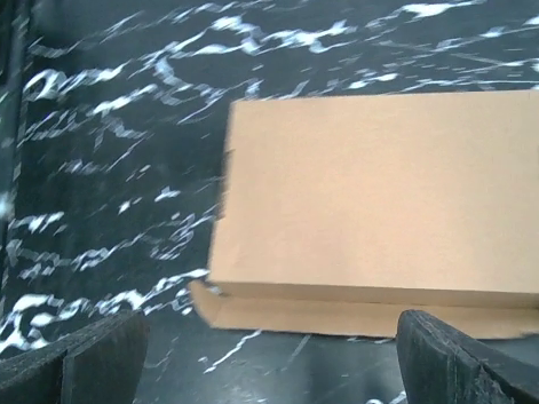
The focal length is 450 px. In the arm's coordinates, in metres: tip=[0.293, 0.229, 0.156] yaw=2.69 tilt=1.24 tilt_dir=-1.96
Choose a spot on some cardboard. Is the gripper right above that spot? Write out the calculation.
Cardboard: pixel (369, 208)
Going straight down, the gripper lands at: (312, 374)
Error right in the image ≈ 0.040 m
Error up in the image ≈ 0.092 m
Image right, in the arm's axes = (cos(yaw), sin(yaw)) = (cos(2.69), sin(2.69)) = (-0.900, 0.436)
Image up, in the arm's axes = (-sin(yaw), cos(yaw)) = (-0.436, -0.900)
Move = error right × image right + error up × image up = 0.040 × (-0.900, 0.436) + 0.092 × (-0.436, -0.900) = (-0.076, -0.065) m
Target = tip + move = (0.293, 0.229) + (-0.076, -0.065) = (0.217, 0.164) m
Distance to move = √((-0.076)² + (-0.065)²) = 0.100 m
Lined up (within 0.02 m)? 0.100 ≥ 0.02, so no
